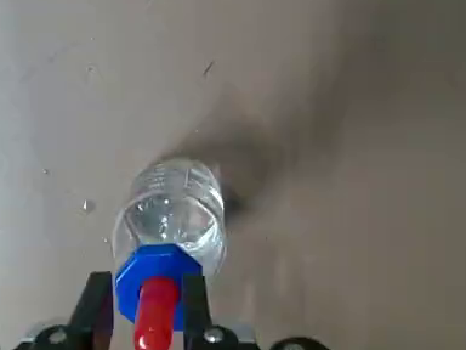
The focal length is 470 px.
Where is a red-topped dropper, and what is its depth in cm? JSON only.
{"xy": [158, 297], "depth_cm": 17.0}
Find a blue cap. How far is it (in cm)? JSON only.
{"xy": [164, 260], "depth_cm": 18.2}
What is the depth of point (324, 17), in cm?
25.9
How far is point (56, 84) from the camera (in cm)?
27.5
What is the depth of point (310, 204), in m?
0.28
